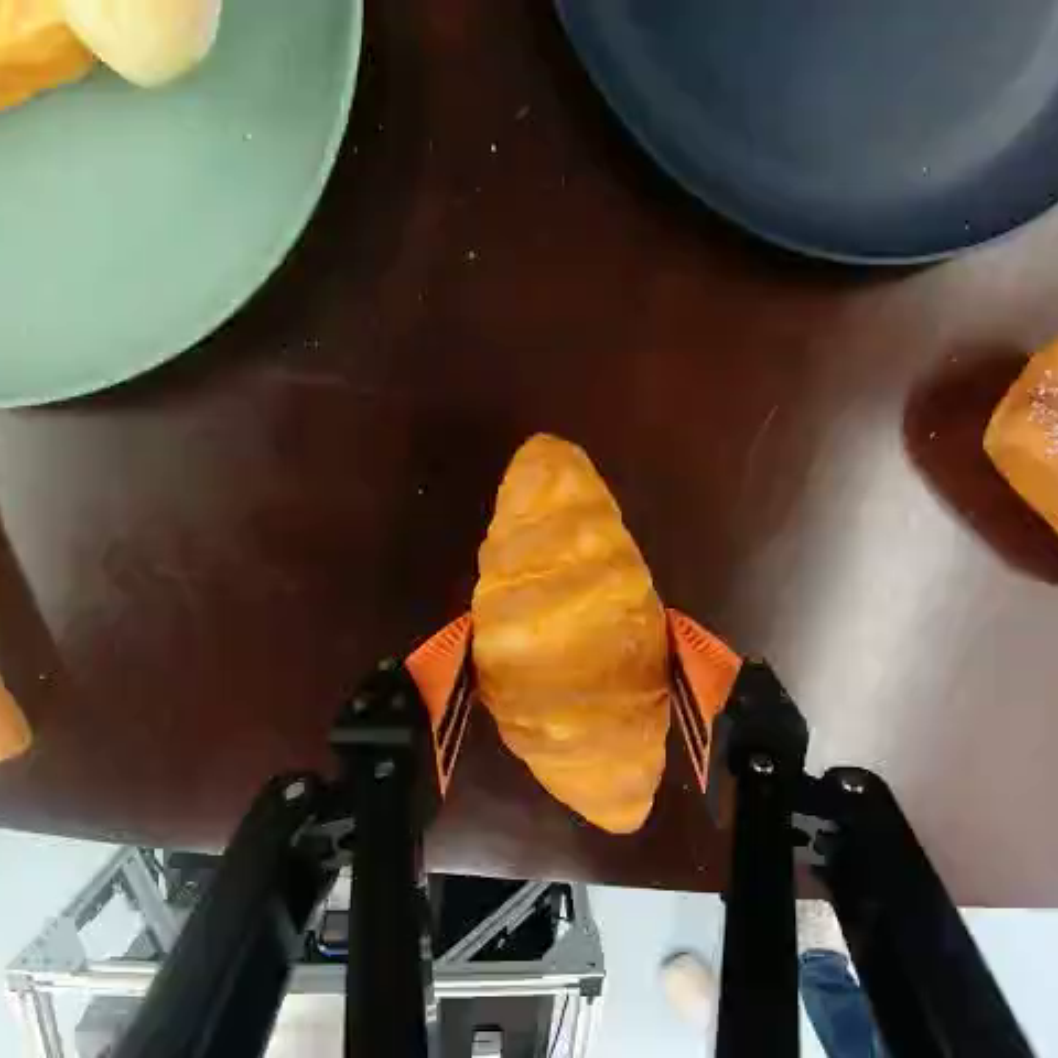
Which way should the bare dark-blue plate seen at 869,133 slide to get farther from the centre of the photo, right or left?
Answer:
right
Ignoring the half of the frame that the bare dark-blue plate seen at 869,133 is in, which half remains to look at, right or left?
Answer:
left
